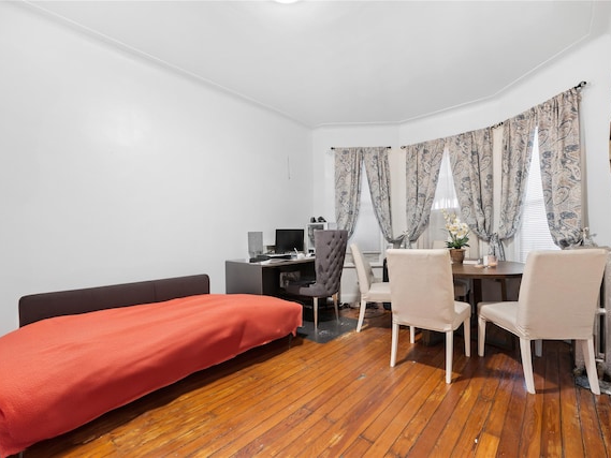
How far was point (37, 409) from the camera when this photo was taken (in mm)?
1398

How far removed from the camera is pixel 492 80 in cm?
354

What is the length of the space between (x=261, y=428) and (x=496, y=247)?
3.51 m

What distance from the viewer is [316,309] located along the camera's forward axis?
353 cm

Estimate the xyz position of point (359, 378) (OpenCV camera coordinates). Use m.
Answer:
(0.41, 1.14, 2.30)

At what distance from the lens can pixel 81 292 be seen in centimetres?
254

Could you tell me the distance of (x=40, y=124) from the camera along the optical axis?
2.43m

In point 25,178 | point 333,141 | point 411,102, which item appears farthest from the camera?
point 333,141

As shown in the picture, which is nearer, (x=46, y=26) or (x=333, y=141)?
(x=46, y=26)

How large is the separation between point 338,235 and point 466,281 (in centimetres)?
179

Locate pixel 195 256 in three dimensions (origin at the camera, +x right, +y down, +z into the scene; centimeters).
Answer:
(-125, 32, 345)

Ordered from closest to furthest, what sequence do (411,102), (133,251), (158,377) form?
(158,377), (133,251), (411,102)

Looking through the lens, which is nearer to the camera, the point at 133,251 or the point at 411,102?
the point at 133,251

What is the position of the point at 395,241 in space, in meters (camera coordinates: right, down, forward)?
(1.41, 0.20, 4.71)

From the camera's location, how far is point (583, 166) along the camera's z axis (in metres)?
2.92

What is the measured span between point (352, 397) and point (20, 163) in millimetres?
3008

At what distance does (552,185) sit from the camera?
3.11m

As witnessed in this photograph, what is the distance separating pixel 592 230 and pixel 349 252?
111 inches

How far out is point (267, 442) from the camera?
1.61 meters

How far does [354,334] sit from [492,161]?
2829mm

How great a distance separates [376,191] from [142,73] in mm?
3406

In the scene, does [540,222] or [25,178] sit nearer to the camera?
[25,178]

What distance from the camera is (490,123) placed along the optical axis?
4.03 m
